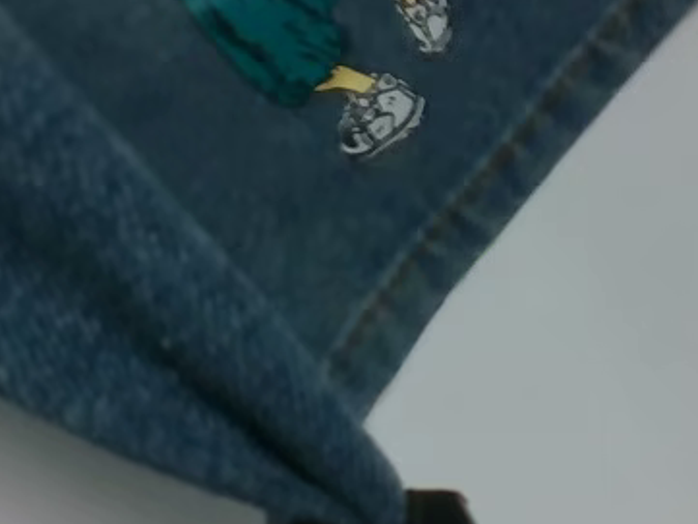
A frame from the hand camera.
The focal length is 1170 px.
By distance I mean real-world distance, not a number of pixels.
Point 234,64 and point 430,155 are 5.9 centimetres apart.
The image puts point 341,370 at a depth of 31.4 centimetres.
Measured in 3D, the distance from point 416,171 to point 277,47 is 5.1 centimetres.
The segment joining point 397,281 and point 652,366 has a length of 9.8 centimetres.
